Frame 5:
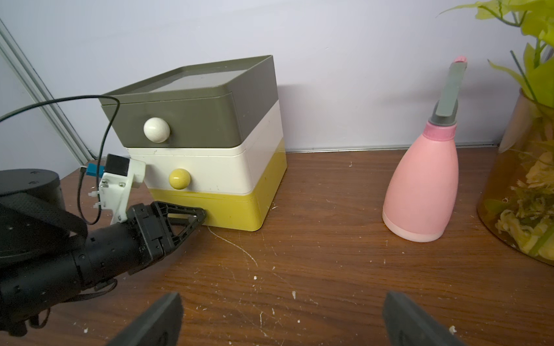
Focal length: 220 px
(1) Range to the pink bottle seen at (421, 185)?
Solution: Approximately 272 millimetres.
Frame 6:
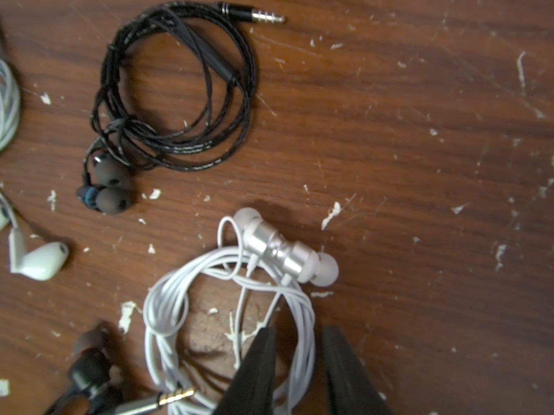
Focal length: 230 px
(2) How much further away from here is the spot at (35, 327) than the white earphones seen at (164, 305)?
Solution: 24 millimetres.
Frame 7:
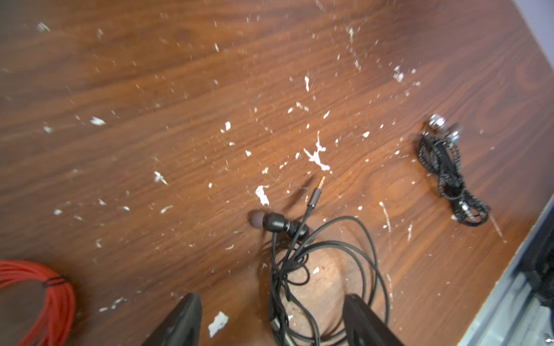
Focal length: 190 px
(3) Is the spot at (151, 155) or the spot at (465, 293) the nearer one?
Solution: Looks like the spot at (151, 155).
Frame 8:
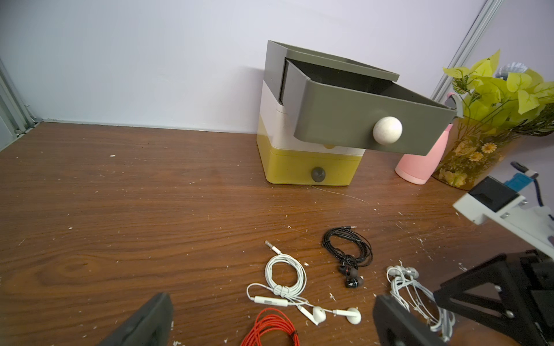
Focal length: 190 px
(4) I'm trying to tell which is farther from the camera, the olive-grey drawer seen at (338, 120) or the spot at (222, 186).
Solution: Farther: the spot at (222, 186)
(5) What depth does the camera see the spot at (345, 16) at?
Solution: Looks like 498 millimetres.
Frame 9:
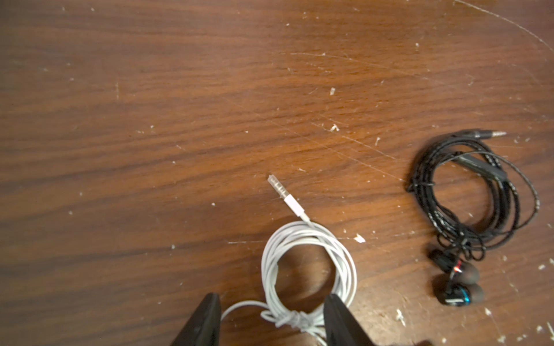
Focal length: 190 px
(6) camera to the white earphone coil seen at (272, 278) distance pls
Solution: 106 millimetres from the camera.
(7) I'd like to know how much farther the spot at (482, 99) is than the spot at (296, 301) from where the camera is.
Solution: Looks like 41 millimetres.
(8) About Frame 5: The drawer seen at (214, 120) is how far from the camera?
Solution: Somewhere near 266 millimetres.
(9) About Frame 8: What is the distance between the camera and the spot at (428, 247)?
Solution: Somewhere near 342 millimetres.
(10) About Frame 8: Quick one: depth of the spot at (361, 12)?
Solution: The spot at (361, 12) sits about 503 millimetres away.
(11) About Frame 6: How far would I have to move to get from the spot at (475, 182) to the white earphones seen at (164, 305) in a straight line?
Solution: Close to 140 millimetres.
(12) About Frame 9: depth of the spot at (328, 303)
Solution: It's about 85 millimetres away.
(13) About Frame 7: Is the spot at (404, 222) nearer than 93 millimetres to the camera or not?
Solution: Nope.
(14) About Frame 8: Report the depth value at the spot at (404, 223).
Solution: Somewhere near 382 millimetres.
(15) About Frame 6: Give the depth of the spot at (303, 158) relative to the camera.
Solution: Close to 106 millimetres.
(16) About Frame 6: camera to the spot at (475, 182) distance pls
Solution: Somewhere near 93 millimetres.
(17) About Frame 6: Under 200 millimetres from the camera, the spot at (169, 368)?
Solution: Yep.
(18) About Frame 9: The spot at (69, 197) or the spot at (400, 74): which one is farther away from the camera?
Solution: The farther one is the spot at (400, 74).
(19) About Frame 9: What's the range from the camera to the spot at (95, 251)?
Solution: That's 100 millimetres.
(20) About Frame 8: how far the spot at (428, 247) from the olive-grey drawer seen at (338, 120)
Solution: Around 287 millimetres.
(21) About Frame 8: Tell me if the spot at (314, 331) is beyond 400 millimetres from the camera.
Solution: Nope.
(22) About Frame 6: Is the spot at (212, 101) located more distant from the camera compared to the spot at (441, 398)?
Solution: Yep.
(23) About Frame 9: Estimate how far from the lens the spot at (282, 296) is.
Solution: It's 109 millimetres away.
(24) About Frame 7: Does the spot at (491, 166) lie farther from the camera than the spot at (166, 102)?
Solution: Yep.
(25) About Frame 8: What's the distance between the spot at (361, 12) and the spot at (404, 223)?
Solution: I'd say 504 millimetres.
